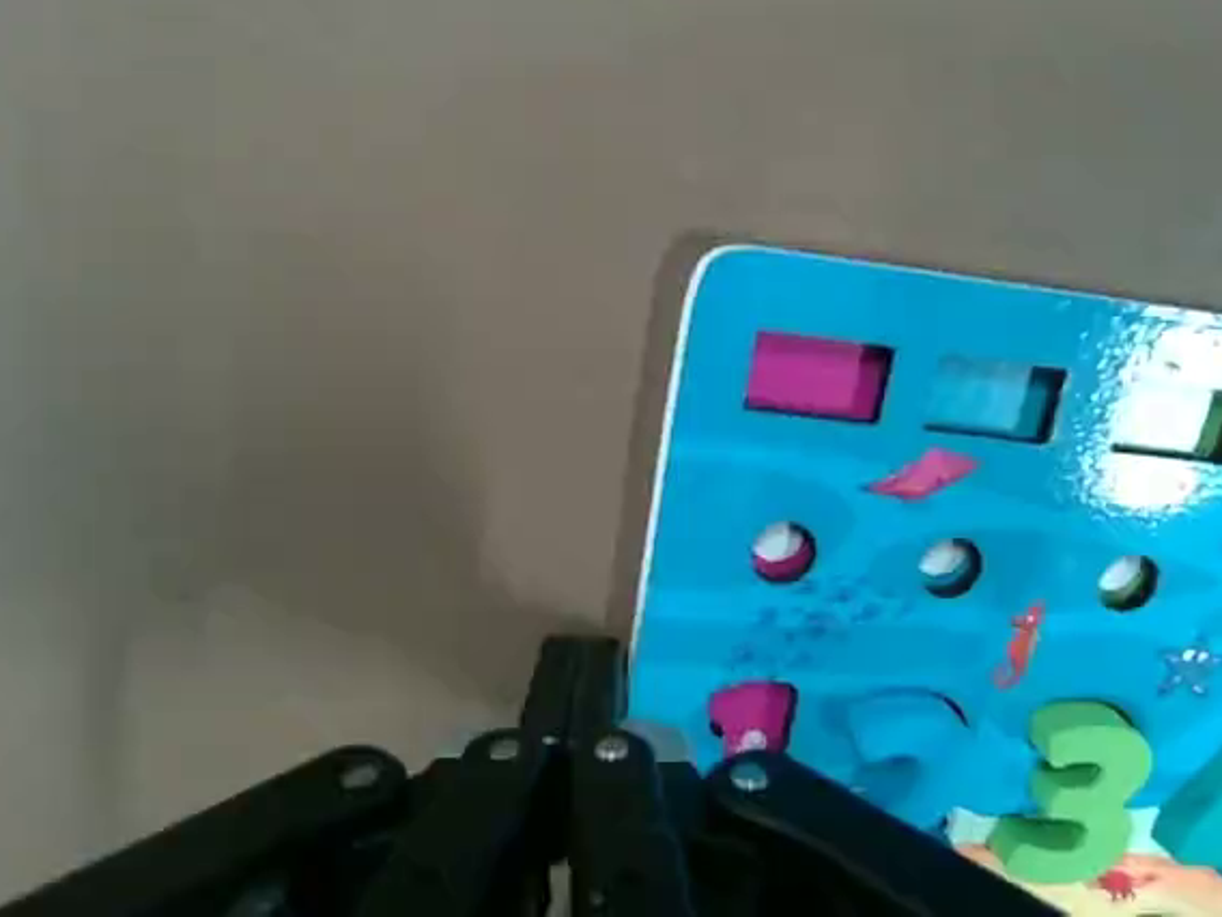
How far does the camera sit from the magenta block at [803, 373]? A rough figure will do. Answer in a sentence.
The magenta block at [803, 373] sits about 14 cm away.
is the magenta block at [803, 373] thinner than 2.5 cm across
Yes.
